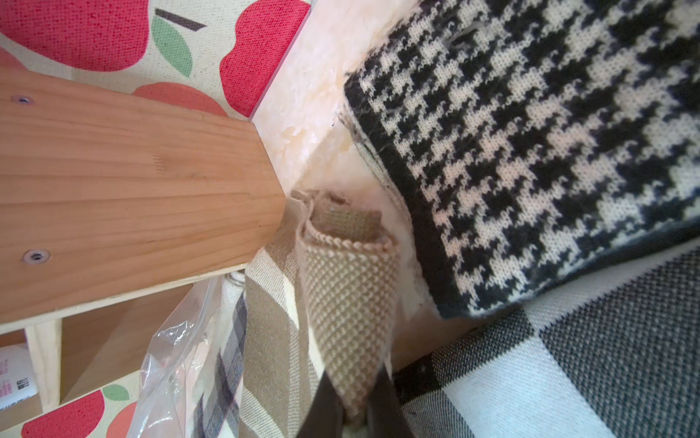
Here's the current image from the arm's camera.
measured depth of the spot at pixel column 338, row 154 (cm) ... 27.0
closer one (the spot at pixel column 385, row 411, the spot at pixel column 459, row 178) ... spot at pixel column 385, row 411
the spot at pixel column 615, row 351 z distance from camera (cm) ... 10.9
